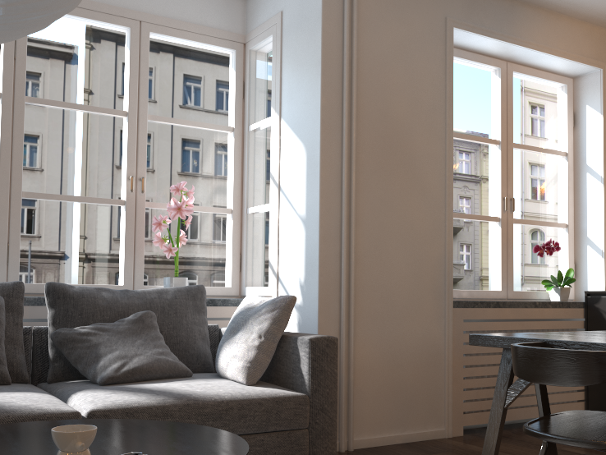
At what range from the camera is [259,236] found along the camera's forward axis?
3054cm

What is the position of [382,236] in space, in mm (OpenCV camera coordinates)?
(450, 54, 4100)

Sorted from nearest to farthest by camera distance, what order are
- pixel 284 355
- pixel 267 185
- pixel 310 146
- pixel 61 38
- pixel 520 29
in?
1. pixel 284 355
2. pixel 310 146
3. pixel 520 29
4. pixel 61 38
5. pixel 267 185

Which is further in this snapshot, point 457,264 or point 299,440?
point 457,264

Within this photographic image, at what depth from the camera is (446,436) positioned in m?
4.21

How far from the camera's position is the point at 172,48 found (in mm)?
54607

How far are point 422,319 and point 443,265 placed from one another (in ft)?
1.18

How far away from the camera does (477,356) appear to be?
4.40m

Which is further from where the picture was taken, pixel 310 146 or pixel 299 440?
pixel 310 146

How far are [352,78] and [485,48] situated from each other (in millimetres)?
1275

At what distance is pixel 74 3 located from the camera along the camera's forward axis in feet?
6.31

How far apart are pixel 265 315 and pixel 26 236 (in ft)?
180

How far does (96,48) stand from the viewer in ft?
177

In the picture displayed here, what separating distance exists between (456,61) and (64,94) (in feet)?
117

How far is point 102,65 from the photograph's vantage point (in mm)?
53837

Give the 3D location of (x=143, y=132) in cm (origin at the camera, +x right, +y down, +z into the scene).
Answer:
(-95, -57, 443)

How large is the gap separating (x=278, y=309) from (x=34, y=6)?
1855mm

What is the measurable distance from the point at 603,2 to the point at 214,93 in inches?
2026

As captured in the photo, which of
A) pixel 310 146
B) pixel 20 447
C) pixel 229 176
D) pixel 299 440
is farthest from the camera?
pixel 229 176

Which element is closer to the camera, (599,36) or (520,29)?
(520,29)

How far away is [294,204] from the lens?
4.14m

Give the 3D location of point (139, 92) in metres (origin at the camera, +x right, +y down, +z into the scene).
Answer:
(-0.98, -0.81, 4.44)

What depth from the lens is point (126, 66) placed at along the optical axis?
34.6 metres
